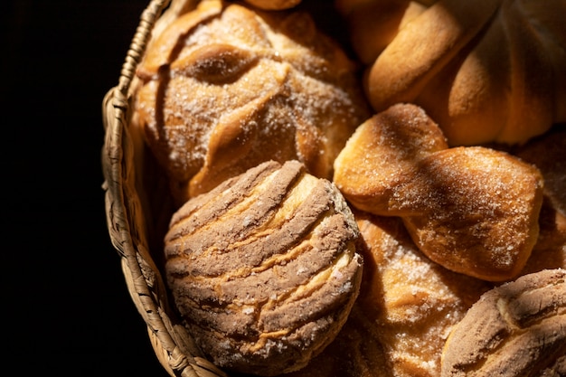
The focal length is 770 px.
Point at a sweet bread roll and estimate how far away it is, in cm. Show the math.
Position in the image: (444, 193)
Opposite edges: (350, 138), (532, 243)
Size in the image = sqrt((532 - 350)^2 + (243 - 138)^2) = 210 px
Actual size ≈ 11.5 cm
Depth = focal length * actual size / size in the image = 770 * 11.5 / 210 = 42.2 cm
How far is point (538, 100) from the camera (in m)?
0.439
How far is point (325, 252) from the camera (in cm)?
39.2
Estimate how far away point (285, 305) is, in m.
0.389
